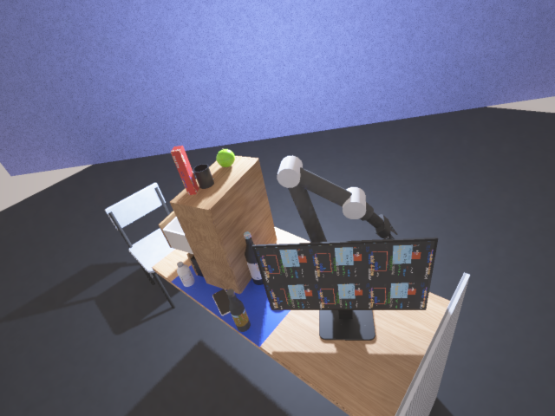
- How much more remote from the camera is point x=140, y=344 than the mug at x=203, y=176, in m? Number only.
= 1.09
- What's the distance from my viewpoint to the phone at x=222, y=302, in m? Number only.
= 1.53
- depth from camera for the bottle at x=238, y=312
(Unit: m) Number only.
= 1.31
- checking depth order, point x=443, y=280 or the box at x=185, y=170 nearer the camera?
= box at x=185, y=170
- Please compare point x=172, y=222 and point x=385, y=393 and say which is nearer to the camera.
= point x=385, y=393
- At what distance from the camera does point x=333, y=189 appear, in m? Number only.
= 1.14
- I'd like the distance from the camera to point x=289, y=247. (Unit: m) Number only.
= 1.12
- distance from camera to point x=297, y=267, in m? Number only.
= 1.17
